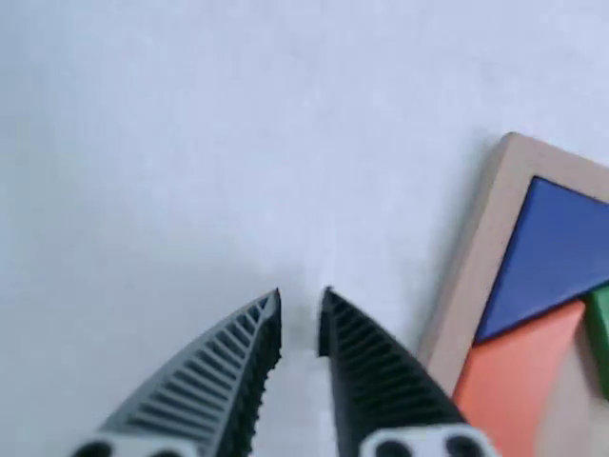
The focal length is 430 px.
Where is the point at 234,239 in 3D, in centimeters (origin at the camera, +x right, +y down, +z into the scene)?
(-2.1, 0.3, 13.2)

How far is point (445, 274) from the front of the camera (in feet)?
0.427

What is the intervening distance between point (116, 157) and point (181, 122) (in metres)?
0.023

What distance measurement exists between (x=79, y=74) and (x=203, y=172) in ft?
0.158

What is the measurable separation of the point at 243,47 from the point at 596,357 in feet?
0.463

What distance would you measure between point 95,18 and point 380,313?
4.93 inches

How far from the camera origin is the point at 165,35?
131mm

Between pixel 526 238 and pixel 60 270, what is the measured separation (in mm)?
140

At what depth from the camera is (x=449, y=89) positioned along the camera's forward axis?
0.130 metres

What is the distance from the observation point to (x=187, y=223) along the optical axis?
132 mm

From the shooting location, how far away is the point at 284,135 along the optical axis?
0.131 m

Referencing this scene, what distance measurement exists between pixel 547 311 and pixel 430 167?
0.054m

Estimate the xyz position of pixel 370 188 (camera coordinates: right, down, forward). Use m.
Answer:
(0.020, -0.012, 0.131)

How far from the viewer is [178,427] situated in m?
0.081

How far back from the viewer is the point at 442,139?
0.130m

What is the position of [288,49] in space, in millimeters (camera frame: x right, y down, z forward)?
(-5, -54, 131)

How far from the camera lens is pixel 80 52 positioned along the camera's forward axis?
0.132 m

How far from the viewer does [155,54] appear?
13.2 centimetres
